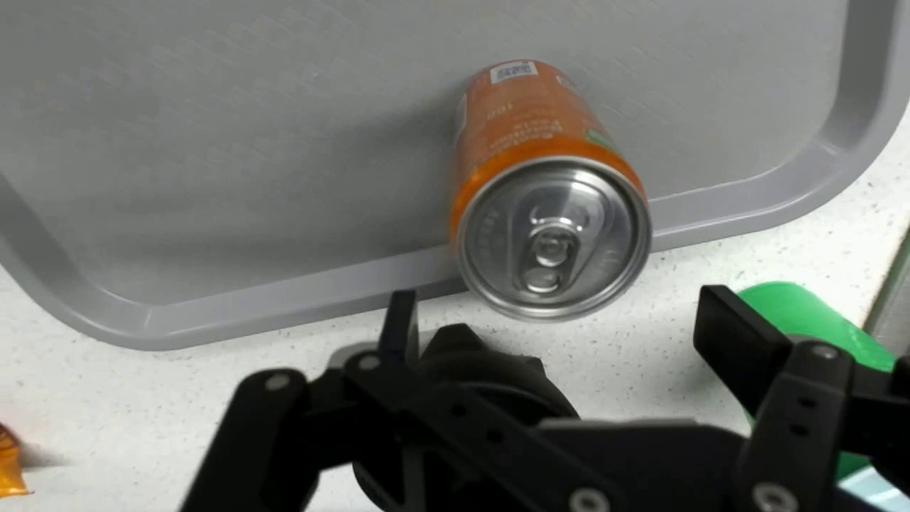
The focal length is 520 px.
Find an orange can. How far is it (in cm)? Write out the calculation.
Location: (551, 219)
Opposite edges: (456, 185), (645, 196)
Size in pixels = √((645 − 456)² + (196 − 185)²) = 189 px
Real size ≈ 5.1 cm
Distance from the camera = focal length × real size / size in pixels = 520 × 5.1 / 189 = 14.0 cm
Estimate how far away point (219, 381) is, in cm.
32.1
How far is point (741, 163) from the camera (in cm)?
24.1
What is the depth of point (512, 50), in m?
0.215
